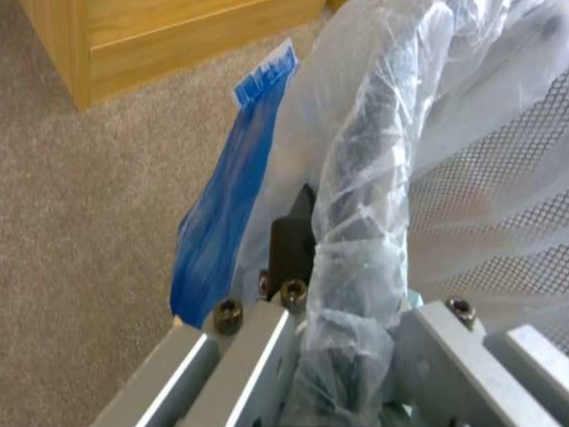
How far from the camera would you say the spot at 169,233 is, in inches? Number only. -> 19
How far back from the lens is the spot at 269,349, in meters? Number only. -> 0.08
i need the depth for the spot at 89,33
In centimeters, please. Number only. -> 43
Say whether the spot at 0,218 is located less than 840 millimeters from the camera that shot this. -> Yes.
